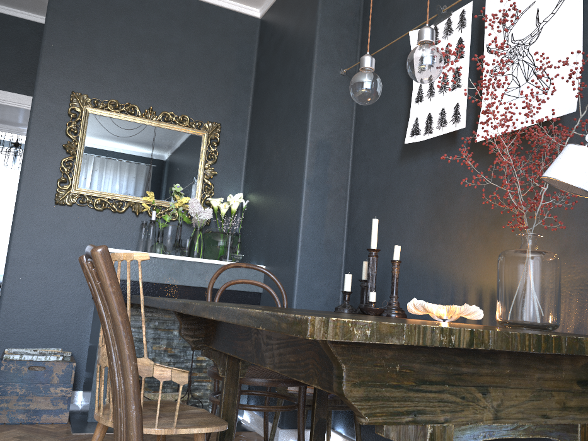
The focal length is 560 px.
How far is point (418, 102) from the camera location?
2.61 metres

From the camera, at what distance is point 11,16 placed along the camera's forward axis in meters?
4.73

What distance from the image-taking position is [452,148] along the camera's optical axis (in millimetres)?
2491

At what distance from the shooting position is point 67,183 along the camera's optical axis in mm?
3714

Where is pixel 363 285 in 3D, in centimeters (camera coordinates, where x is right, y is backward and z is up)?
(31, -246, -29)

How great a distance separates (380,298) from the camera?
112 inches

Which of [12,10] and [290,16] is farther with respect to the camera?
[12,10]

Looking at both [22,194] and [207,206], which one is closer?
[22,194]

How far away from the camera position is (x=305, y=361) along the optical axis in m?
1.29

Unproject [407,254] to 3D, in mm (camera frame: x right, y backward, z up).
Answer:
(547, -2690, -166)

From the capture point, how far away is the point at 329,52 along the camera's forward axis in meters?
3.36

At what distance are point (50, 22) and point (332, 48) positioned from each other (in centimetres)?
193

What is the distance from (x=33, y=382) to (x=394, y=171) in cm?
221

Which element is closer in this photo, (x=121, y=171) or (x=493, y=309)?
(x=493, y=309)

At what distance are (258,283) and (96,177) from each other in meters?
1.71

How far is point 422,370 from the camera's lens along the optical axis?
1.02 m

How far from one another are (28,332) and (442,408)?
3.19 metres

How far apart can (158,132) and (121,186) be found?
470 mm

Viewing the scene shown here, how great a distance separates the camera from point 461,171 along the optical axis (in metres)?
2.41

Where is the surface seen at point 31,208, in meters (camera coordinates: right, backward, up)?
(-1.69, -3.61, 0.08)

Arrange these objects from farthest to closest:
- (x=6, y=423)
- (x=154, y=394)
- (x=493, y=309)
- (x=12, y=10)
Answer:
(x=12, y=10) > (x=154, y=394) > (x=6, y=423) > (x=493, y=309)

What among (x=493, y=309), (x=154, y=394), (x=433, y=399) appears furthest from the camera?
(x=154, y=394)

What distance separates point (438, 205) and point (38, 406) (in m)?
2.32
